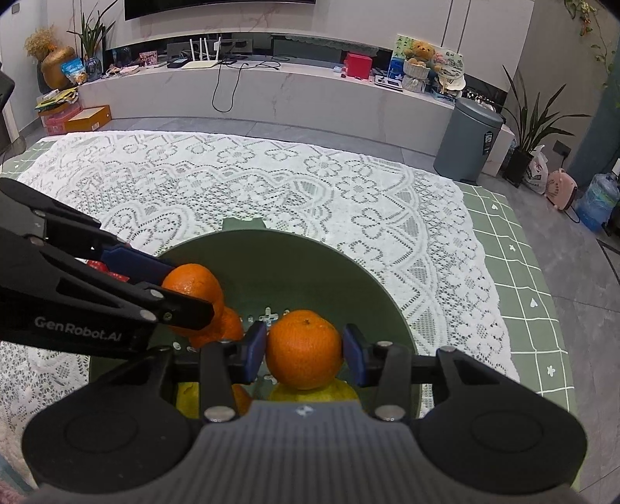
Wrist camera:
Measured from the camera, the closer of point (145,283) and point (224,26) is point (145,283).
The depth gap between point (236,282) and the farther point (411,31) is 34.8 inches.
Measured from the camera, point (184,177) is 15.0 inches away.
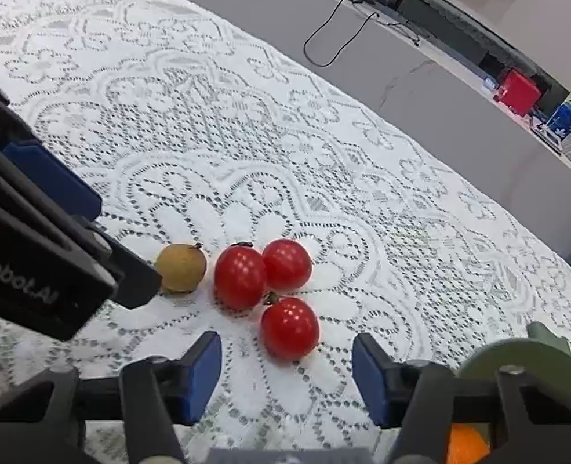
Measured from the camera, the closer of point (396,144) and point (433,125) is point (396,144).
The depth gap between point (266,210) and the farther point (369,20) is 41.4 inches.
Measured from the camera, point (465,89) is 52.0 inches away.
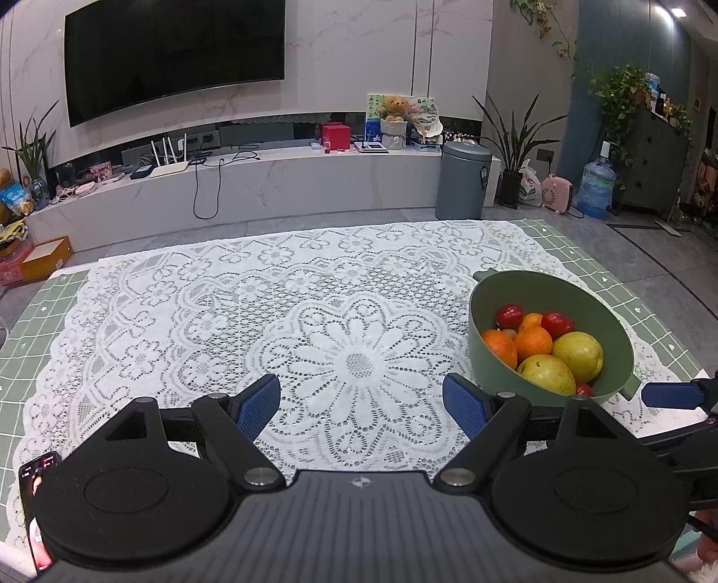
Measured from the camera, the closer of point (205,340) and point (391,465) is point (391,465).
The depth gap between point (229,361) and the farther point (387,55) is 42.3 inches.
Measured from the camera, point (102,219) is 51.5 inches away.
